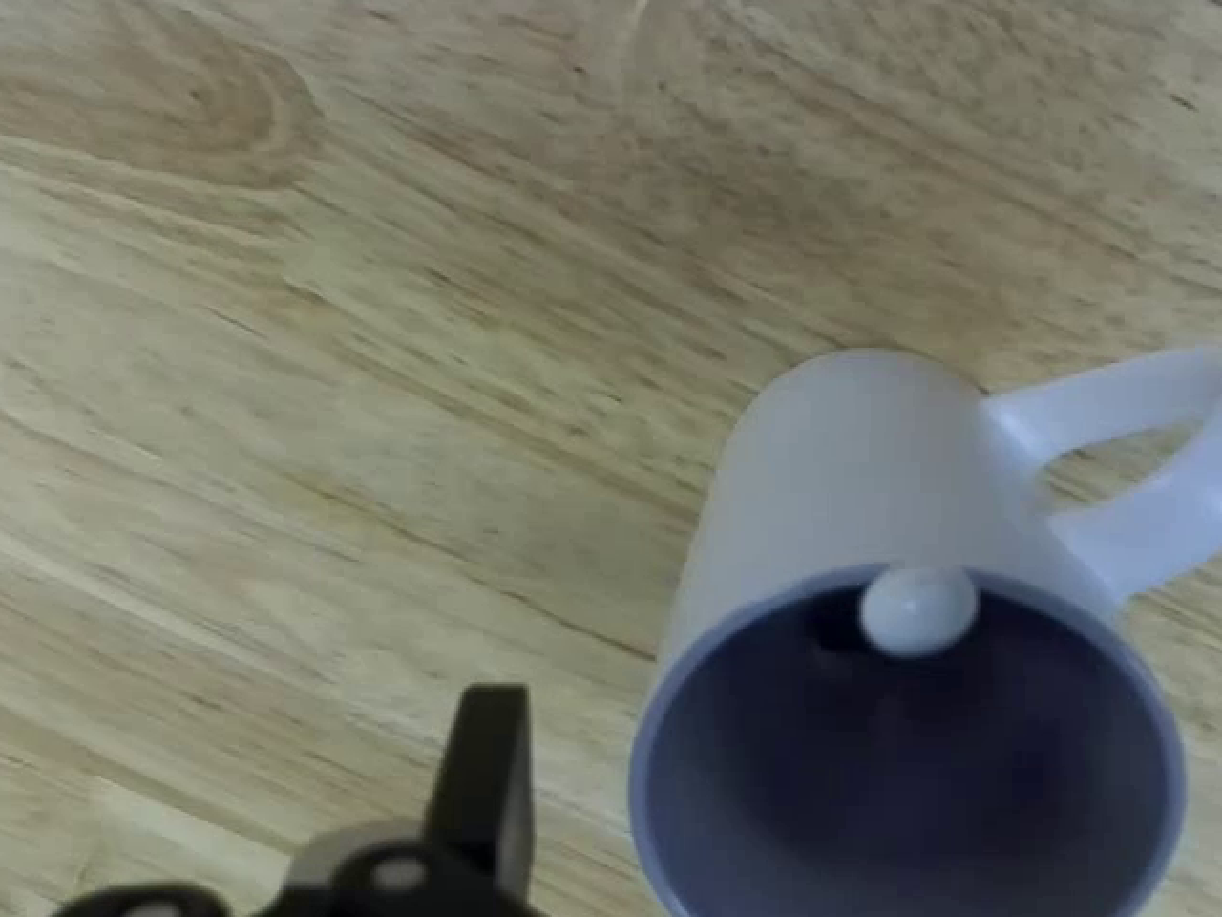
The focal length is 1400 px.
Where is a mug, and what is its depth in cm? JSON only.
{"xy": [904, 763], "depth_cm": 27.4}
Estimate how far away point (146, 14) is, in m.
0.298
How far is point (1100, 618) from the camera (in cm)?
19.8
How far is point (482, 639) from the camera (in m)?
0.359
